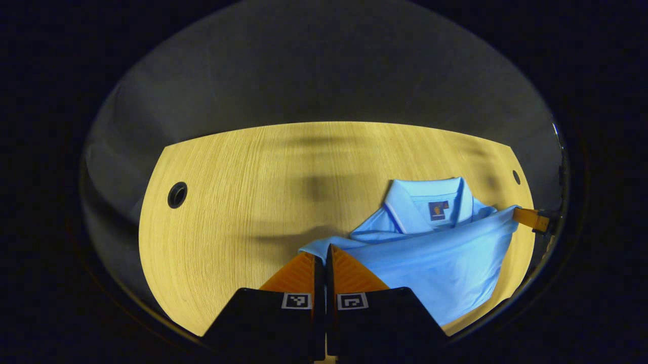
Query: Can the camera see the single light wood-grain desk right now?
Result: Yes.
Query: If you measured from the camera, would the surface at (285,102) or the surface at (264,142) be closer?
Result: The surface at (285,102).
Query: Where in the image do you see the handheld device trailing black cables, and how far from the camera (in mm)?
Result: I don't see any handheld device trailing black cables in this image.
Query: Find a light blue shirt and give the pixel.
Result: (435,253)
